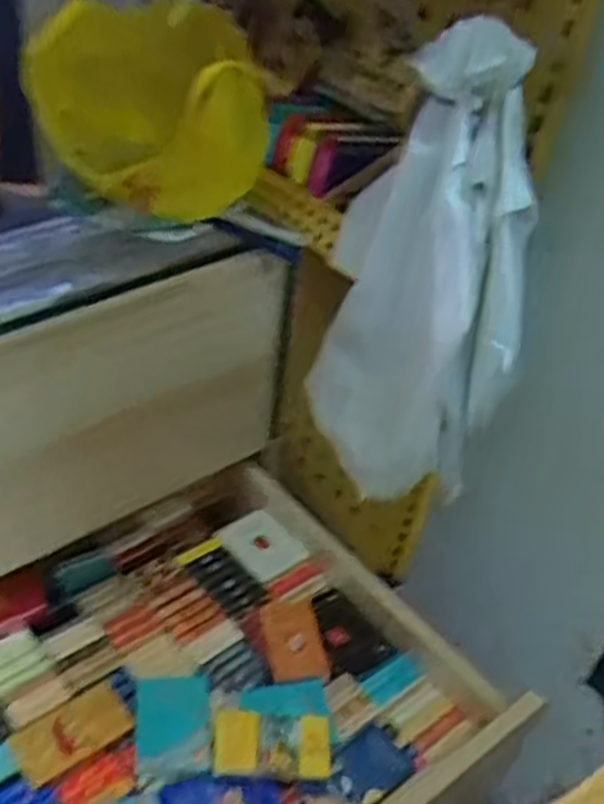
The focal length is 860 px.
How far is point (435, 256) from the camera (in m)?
0.604
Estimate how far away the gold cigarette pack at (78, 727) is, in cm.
77.5
